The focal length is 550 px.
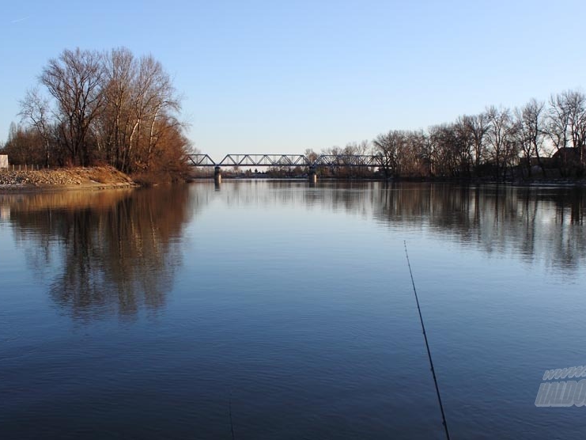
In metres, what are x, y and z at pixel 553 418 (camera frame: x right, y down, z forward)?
(2.21, 1.68, 4.57)

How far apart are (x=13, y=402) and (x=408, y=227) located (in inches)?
600

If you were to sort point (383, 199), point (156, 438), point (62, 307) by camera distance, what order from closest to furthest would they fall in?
point (156, 438) → point (62, 307) → point (383, 199)

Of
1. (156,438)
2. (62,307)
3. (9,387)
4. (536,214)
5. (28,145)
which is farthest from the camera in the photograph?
(28,145)

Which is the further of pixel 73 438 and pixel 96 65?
pixel 96 65

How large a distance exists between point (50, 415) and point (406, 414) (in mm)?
2983

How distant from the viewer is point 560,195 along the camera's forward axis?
43587 millimetres

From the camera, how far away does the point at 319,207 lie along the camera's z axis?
96.4ft

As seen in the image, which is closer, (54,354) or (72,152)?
(54,354)

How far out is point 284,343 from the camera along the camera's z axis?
20.7ft

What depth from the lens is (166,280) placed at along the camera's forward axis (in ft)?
32.1

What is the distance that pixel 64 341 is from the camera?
6.49m

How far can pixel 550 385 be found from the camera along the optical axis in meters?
5.16

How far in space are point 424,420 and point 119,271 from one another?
755 centimetres

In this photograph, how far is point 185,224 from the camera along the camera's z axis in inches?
785

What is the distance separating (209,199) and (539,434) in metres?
37.8

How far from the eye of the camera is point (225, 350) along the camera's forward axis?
6.10 m

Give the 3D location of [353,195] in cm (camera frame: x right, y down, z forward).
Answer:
(504, -208, 4554)

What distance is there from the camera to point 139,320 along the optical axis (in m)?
7.30

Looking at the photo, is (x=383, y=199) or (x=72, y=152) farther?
(x=72, y=152)

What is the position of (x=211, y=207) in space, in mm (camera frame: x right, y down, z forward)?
(-4540, -684, 30603)

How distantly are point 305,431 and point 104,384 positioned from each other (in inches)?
83.0

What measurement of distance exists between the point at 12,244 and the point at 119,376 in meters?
10.7
